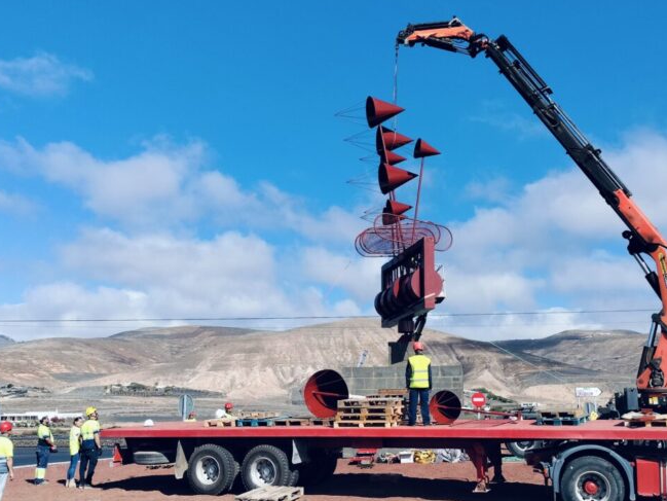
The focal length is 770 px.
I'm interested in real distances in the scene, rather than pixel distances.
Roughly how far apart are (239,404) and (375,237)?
51.8 m

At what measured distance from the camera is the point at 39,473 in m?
20.0

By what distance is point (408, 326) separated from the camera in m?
20.2

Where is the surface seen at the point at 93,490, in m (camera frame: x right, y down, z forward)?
(-5.75, 5.74, 18.71)

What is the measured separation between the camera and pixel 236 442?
57.0ft

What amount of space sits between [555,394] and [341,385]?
208 ft

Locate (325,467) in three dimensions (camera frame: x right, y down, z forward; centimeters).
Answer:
(-19, 521, 1852)

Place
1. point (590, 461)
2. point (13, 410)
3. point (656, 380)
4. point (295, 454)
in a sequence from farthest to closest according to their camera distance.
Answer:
1. point (13, 410)
2. point (656, 380)
3. point (295, 454)
4. point (590, 461)

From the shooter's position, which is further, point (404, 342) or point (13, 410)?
point (13, 410)

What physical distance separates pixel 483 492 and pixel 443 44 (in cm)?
1256

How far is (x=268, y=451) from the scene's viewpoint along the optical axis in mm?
16844

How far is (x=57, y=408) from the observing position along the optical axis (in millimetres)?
60223

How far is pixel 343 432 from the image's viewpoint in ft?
52.5

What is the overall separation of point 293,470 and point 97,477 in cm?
745

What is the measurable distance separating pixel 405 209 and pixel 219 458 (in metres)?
8.41

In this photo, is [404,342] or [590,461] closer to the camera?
[590,461]

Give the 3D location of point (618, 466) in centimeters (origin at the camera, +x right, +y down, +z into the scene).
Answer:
(517, 392, 1377)

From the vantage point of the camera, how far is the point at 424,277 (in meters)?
18.9

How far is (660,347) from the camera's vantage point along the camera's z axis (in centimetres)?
2010

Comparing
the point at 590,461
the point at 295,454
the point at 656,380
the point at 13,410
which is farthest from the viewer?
the point at 13,410

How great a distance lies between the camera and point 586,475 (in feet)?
45.4

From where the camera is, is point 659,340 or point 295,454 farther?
point 659,340

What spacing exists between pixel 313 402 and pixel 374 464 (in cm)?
544
